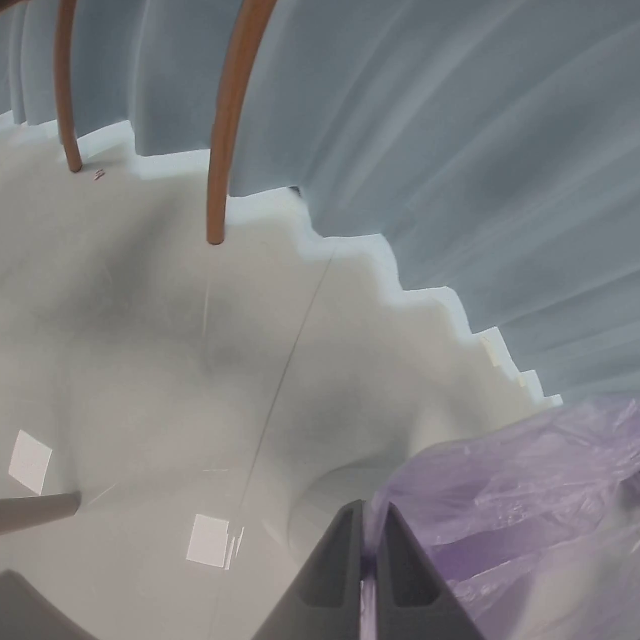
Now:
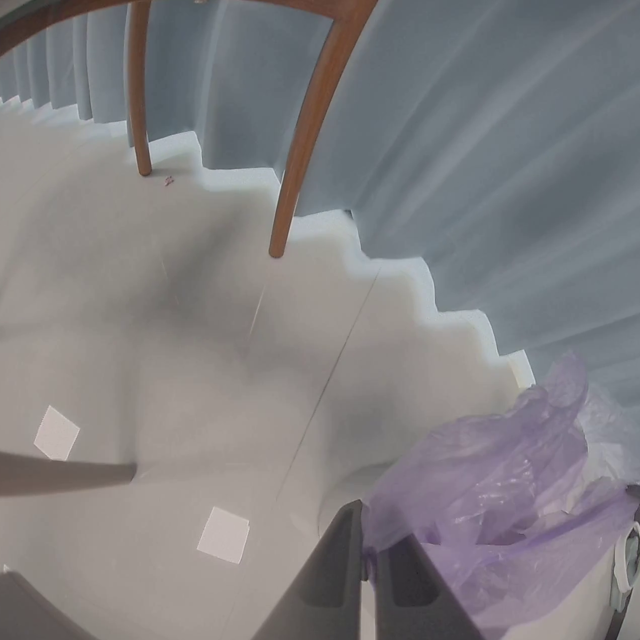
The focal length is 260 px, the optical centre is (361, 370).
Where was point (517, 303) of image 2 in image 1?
[486, 276]
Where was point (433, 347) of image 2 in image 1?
[399, 329]
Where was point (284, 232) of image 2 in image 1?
[220, 214]
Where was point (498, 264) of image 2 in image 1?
[464, 233]
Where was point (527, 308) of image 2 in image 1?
[497, 281]
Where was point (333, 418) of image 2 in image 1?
[293, 418]
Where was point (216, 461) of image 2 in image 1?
[167, 480]
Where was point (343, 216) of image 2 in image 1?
[290, 194]
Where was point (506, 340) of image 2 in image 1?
[478, 316]
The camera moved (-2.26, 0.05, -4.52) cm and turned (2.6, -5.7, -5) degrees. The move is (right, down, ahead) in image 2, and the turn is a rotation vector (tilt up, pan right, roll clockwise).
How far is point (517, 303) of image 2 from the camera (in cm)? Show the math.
Same point in image 1: (486, 276)
Lens distortion: too large to triangulate
Depth ~ 53.4 cm
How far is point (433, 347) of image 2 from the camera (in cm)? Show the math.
Same point in image 1: (399, 329)
Lens distortion: small
Corrected for the turn = (399, 329) rotated by (-2.6, 5.7, 5) degrees = (429, 345)
Parallax in x = 429 - 433 = -4 px, too small to triangulate
Depth ~ 55.7 cm
